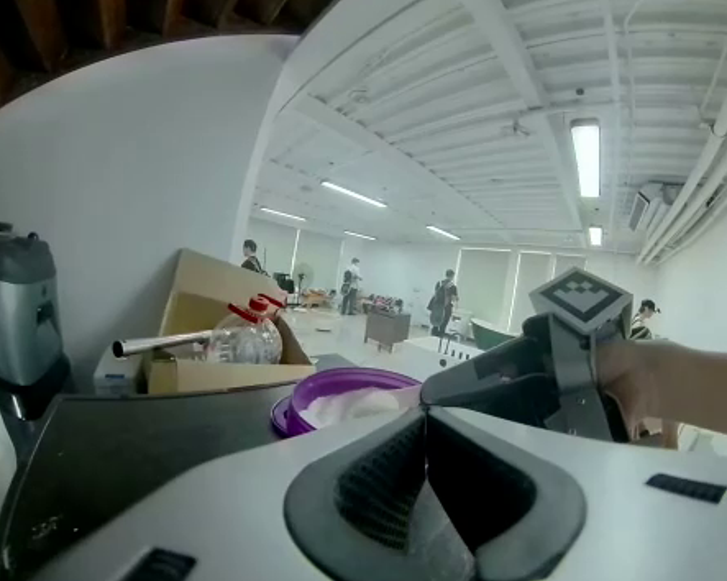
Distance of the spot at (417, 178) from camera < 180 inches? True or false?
True
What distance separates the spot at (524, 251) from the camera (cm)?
378.5 centimeters
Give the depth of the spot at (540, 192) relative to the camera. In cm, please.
263.0 centimeters
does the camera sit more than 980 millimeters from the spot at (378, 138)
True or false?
True
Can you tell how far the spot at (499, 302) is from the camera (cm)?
391.1 centimeters
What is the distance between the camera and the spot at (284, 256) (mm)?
5534 millimeters
